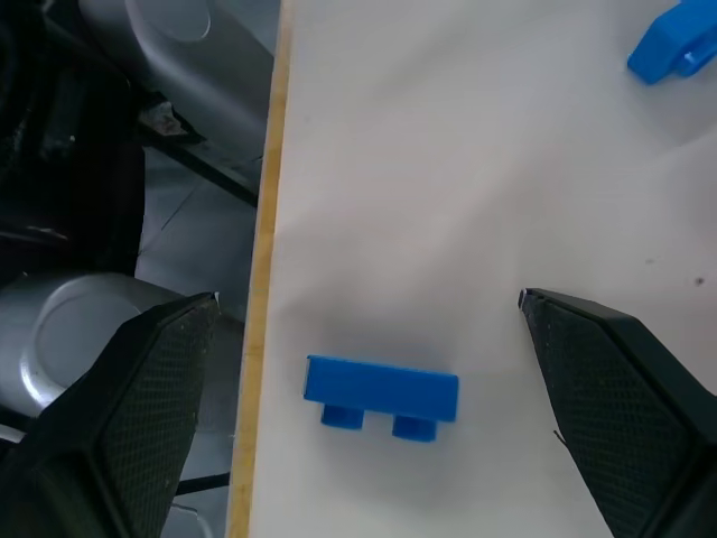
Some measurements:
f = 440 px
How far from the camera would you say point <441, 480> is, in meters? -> Roughly 0.095 m
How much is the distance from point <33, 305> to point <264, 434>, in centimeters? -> Roughly 21.9 cm
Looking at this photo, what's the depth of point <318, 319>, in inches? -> Roughly 4.4 in
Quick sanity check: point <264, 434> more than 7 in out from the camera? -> No
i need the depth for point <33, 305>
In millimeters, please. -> Roughly 251 mm
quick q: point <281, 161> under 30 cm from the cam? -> Yes
